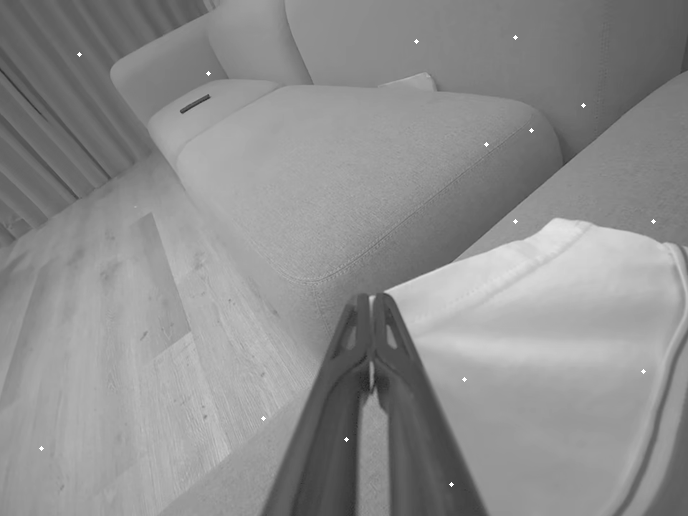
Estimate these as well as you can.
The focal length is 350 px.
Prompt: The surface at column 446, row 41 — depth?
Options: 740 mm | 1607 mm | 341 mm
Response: 740 mm

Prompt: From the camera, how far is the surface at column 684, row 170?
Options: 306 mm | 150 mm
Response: 306 mm

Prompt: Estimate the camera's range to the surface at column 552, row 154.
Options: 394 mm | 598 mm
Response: 598 mm

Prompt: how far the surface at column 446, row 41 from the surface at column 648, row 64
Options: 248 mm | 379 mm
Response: 379 mm

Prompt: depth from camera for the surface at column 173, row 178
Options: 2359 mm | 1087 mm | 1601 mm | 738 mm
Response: 2359 mm

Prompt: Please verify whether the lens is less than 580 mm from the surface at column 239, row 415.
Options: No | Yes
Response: No

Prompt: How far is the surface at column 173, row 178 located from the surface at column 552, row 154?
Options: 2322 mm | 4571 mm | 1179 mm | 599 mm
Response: 2322 mm

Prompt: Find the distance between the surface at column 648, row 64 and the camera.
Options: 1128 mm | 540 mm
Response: 540 mm

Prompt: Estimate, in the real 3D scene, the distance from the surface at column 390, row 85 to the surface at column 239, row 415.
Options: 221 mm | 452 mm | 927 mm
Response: 927 mm

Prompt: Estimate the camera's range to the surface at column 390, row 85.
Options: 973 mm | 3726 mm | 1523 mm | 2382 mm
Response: 973 mm

